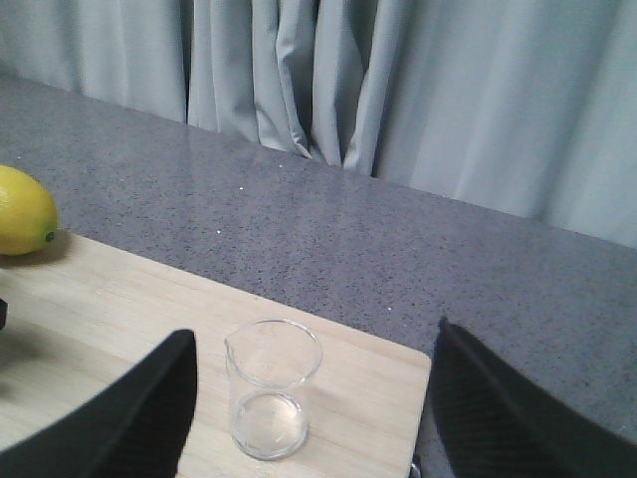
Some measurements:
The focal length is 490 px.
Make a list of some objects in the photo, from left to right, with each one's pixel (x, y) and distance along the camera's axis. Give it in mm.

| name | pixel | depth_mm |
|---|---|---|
| yellow fruit | [28, 213] | 359 |
| wooden board | [83, 312] | 341 |
| gray curtain | [521, 108] | 556 |

